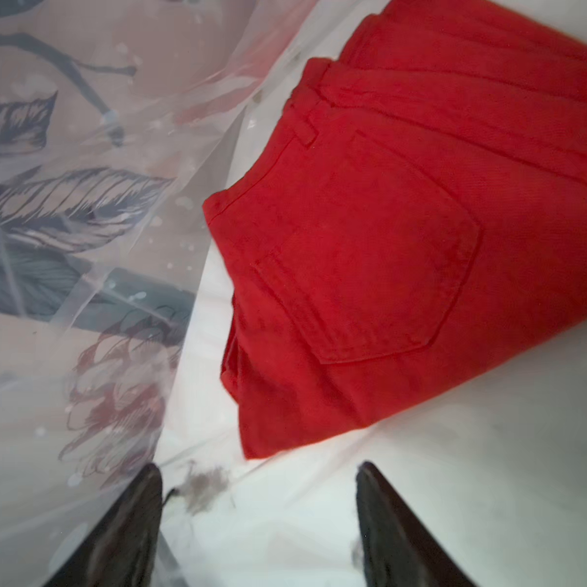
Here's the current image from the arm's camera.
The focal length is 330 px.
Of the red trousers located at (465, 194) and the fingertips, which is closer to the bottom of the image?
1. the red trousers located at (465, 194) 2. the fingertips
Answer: 2. the fingertips
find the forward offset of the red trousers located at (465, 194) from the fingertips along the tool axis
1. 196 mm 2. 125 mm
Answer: 2. 125 mm
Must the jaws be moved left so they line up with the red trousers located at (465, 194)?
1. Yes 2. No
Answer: 2. No
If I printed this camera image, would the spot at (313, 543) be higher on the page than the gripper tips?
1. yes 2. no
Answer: 2. no
